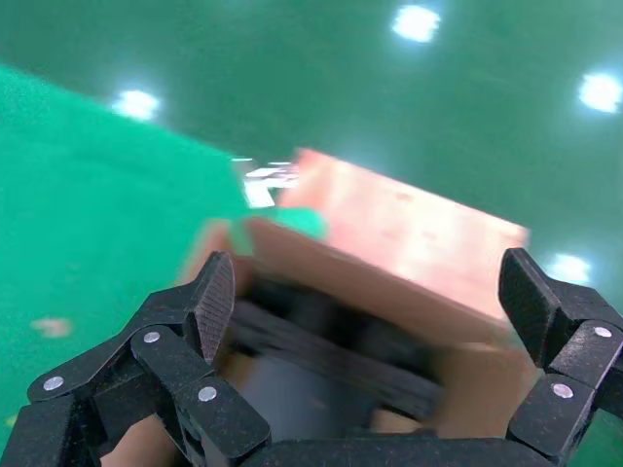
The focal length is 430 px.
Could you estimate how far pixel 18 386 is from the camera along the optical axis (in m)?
0.471

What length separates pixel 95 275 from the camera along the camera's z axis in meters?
0.502

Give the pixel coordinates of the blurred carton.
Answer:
[393, 244]

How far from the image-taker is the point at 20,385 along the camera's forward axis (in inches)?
18.56

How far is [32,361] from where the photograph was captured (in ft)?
1.566

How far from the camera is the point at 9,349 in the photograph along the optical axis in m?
0.480

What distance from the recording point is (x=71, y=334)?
1.591 ft

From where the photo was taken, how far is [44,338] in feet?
1.587
